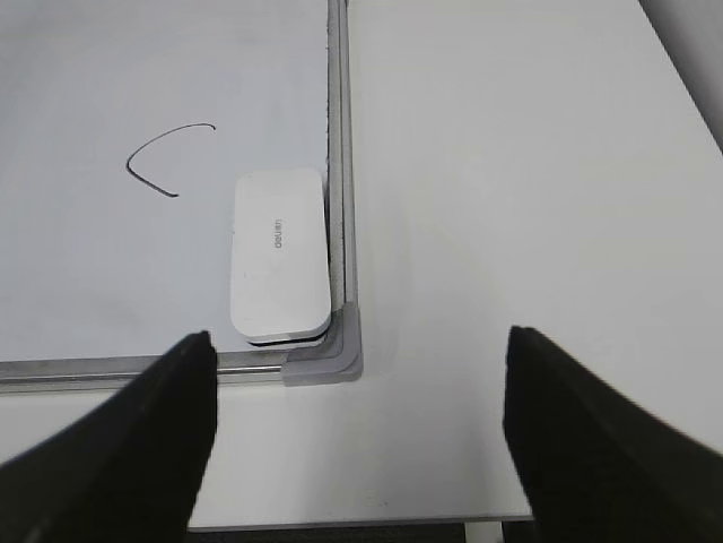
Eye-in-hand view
Operator: Is the point at [482, 493] nearer to the point the photo was taken from than the eraser at pixel [278, 252]? (Y/N)
Robot: Y
Operator: Is the point at [658, 391] nearer to the point the photo was taken from than the point at [134, 32]? (Y/N)
Robot: Y
Operator: Is the point at [435, 246] nearer to the point the photo was taken from than the point at [345, 384]? (Y/N)
Robot: N
